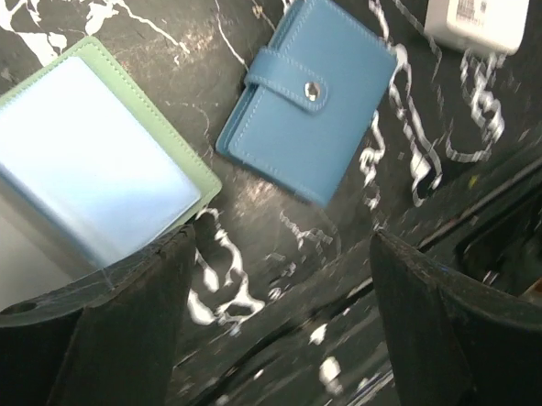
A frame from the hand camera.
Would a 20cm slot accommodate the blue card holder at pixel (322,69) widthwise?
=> yes
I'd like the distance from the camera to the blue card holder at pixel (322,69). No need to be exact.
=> 23cm
